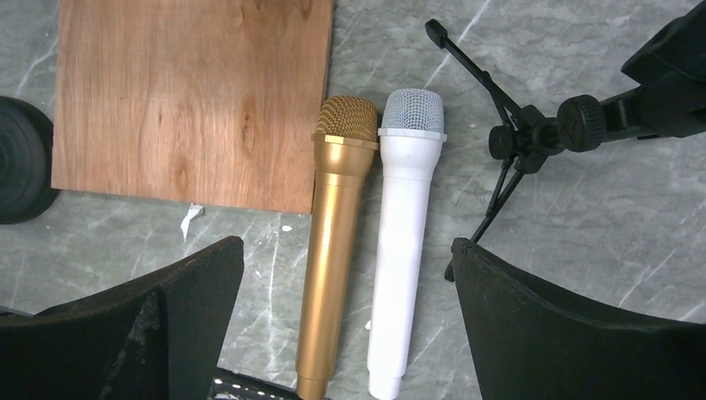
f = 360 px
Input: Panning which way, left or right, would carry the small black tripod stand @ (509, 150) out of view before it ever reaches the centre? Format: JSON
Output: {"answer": "left"}
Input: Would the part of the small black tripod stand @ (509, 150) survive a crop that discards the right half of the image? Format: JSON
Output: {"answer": "no"}
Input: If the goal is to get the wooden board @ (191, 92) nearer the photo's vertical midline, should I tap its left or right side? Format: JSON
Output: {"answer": "left"}
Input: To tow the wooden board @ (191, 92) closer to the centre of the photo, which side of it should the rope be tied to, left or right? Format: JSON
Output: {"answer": "right"}
